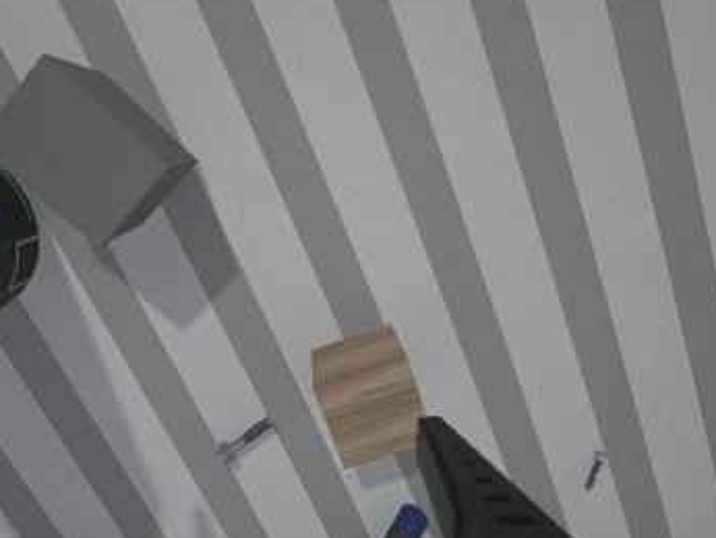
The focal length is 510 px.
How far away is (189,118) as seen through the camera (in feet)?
0.577

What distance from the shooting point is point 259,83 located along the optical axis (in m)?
0.176

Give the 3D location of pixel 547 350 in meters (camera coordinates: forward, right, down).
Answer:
(0.213, 0.075, 0.033)

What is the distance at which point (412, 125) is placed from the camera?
185mm

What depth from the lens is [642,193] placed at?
200 mm

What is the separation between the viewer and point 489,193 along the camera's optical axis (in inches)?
7.64

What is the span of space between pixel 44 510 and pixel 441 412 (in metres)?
0.177

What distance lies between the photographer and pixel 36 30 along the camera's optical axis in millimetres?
163

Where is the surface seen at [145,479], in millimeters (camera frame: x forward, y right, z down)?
(209, -92, 90)

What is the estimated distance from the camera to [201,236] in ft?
0.611

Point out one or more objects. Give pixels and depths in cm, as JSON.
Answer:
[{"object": "block", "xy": [367, 396], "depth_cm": 17.2}, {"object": "bolt", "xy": [241, 441], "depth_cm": 20.1}]

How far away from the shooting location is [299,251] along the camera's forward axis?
192mm
